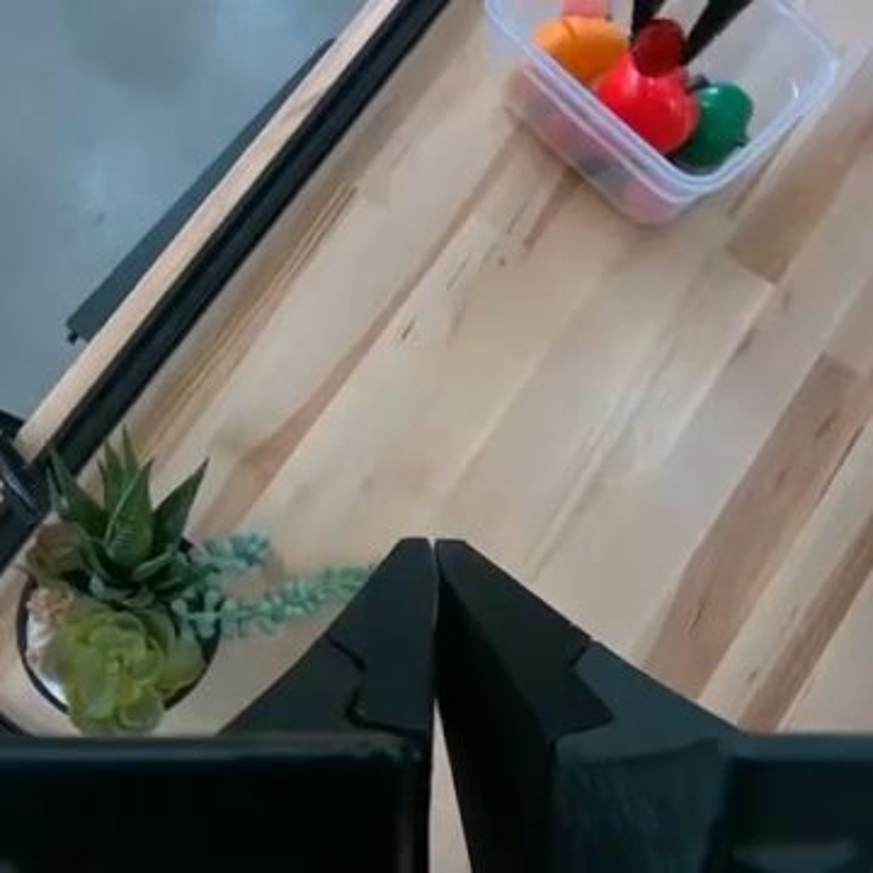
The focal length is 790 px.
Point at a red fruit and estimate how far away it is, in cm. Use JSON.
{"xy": [651, 100], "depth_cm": 43.6}
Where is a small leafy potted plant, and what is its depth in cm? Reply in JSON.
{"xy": [129, 607], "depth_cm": 37.2}
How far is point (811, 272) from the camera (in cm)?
47.6
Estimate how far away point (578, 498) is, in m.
0.45
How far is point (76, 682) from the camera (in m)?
0.37
